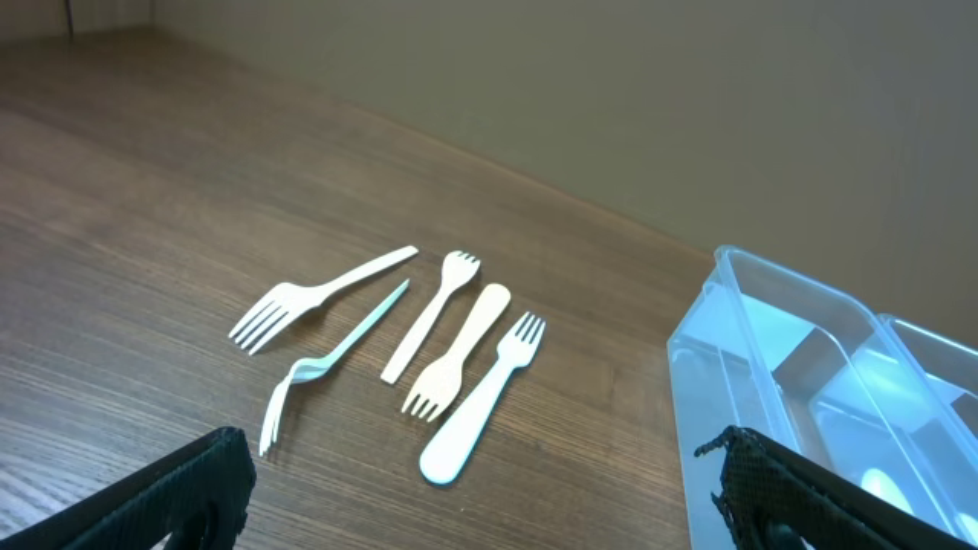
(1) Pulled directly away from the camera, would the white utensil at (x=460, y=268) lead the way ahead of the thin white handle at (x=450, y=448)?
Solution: yes
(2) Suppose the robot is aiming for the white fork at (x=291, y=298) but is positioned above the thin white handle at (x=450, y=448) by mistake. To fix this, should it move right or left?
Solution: left
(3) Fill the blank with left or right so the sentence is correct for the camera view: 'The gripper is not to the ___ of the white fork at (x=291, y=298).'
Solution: left
